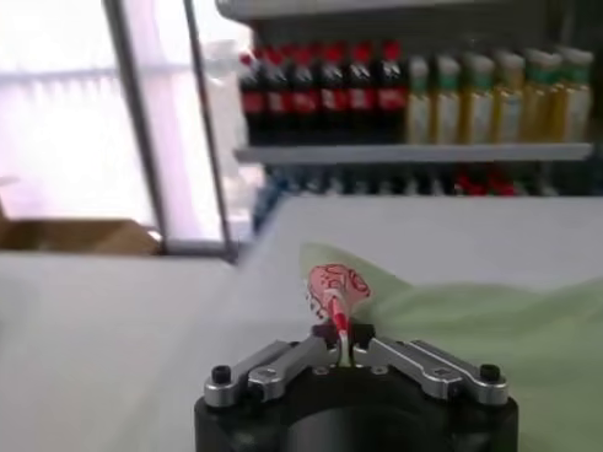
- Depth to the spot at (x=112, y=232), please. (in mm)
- 2059 mm
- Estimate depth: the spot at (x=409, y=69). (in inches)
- 38.7 in
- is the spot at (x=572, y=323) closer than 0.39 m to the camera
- yes
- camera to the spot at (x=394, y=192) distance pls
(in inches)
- 46.6 in
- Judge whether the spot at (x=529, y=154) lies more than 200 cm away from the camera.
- no
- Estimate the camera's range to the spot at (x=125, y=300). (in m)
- 0.361 m
